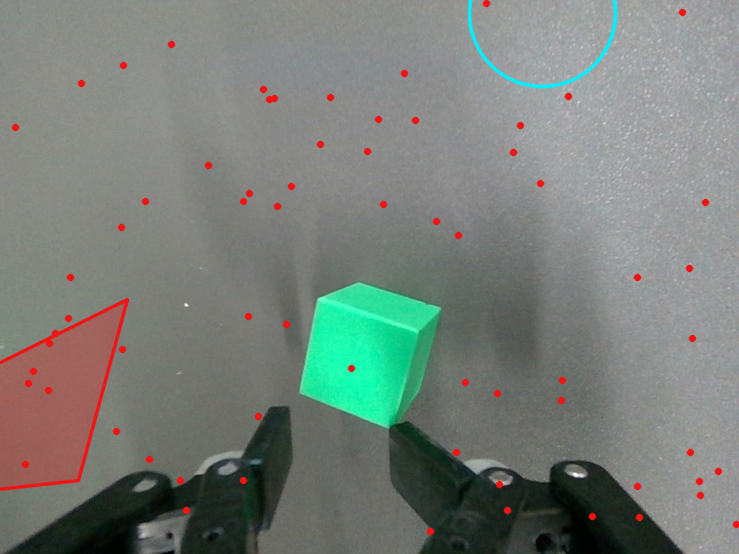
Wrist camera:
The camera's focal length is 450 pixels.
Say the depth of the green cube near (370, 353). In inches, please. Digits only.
5.6
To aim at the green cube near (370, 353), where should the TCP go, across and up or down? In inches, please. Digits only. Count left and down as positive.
[-0.4, -1.6]
